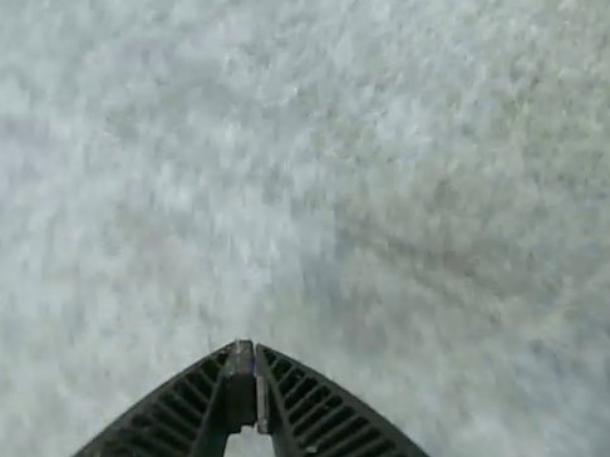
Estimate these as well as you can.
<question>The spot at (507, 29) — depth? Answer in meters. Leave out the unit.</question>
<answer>0.134</answer>
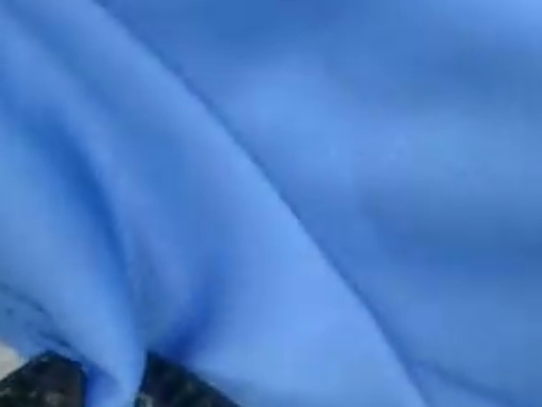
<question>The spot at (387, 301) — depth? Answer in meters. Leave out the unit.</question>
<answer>0.117</answer>
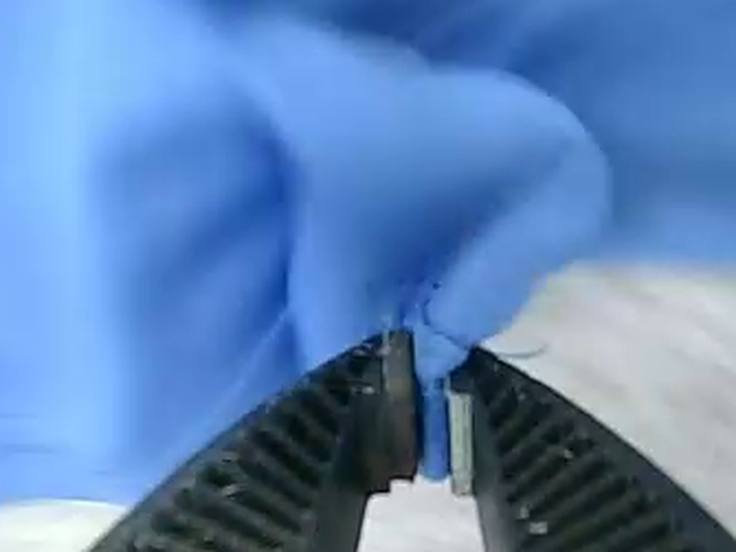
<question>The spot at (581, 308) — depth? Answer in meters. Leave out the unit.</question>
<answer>0.170</answer>
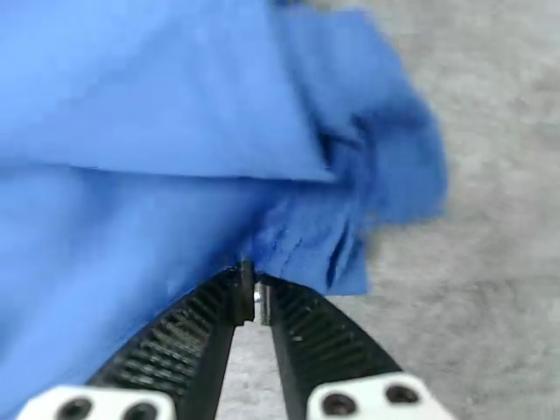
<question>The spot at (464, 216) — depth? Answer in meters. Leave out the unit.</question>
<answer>0.142</answer>
